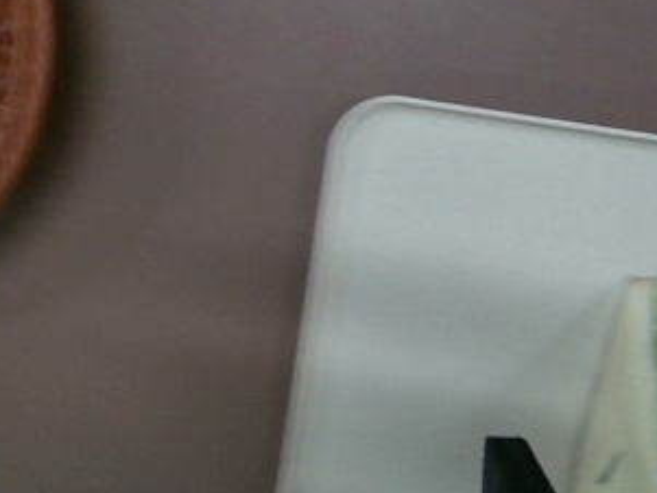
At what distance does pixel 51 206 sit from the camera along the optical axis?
1.592 ft

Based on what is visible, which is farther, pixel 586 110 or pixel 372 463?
pixel 372 463

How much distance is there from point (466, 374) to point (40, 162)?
269 mm

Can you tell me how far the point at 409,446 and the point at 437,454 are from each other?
0.016 meters

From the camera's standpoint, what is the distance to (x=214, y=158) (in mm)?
470

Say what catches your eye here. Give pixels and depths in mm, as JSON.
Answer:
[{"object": "pale tray", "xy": [472, 273], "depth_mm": 467}]

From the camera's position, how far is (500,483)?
0.135 m

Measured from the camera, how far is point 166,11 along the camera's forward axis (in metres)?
0.457

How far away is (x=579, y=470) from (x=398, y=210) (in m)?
0.173

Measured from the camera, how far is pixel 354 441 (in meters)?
0.492

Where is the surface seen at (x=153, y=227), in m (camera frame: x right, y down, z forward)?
(-0.100, -0.011, 0.482)

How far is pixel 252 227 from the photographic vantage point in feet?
1.562

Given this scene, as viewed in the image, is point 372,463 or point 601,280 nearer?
point 601,280

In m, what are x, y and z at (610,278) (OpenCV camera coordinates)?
(0.150, 0.016, 0.459)

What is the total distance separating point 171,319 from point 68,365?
7.0 cm

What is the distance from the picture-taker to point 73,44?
0.465 m

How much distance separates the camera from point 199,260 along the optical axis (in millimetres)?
483
